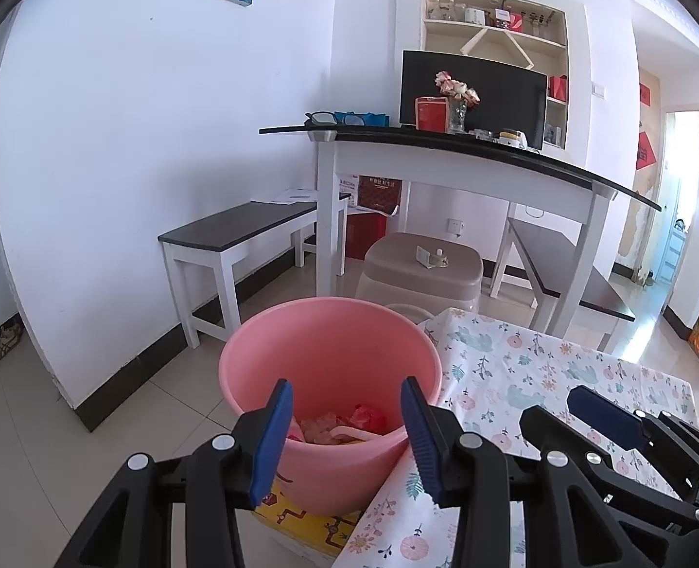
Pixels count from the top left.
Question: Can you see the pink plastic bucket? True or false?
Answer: True.

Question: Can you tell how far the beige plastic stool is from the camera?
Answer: Around 24.8 inches.

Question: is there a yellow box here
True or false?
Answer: True.

